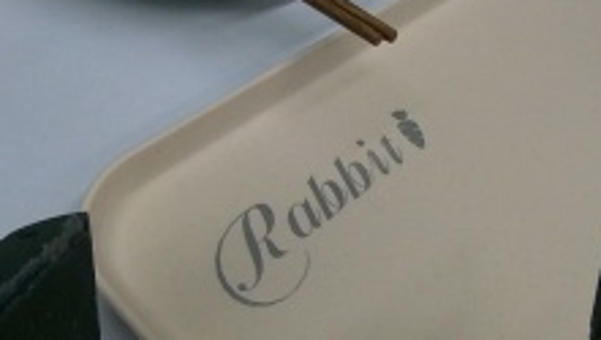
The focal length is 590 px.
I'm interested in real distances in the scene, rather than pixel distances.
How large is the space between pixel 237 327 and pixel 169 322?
20mm

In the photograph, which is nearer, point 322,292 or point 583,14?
point 322,292

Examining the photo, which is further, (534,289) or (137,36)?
(137,36)

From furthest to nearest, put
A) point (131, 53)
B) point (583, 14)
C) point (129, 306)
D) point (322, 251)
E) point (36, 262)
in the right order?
point (583, 14) > point (131, 53) > point (322, 251) > point (129, 306) > point (36, 262)

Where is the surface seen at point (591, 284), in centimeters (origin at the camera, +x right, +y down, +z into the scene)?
(9.6, 3.8, 19.4)

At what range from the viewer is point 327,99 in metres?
0.24

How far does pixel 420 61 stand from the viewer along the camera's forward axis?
0.853 feet

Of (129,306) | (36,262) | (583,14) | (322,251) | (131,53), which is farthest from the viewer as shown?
(583,14)

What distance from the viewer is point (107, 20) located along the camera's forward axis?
0.26m

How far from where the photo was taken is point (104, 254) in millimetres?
183

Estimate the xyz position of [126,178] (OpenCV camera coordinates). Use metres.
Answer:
(-0.058, 0.003, 0.197)

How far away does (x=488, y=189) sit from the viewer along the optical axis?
21.6 cm

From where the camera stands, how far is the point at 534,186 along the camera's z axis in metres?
0.22

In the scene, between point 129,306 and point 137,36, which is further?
point 137,36

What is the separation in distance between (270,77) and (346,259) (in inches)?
3.12

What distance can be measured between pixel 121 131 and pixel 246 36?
7.6 centimetres

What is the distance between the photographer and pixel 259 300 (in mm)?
179

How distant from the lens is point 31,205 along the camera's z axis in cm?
19.6

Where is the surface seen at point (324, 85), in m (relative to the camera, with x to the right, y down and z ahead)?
(0.010, -0.034, 0.244)

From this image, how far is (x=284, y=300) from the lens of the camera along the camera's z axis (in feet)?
0.59

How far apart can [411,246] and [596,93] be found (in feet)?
0.40

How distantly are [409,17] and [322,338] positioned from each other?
0.16 m

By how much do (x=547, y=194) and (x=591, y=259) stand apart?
2.9 centimetres
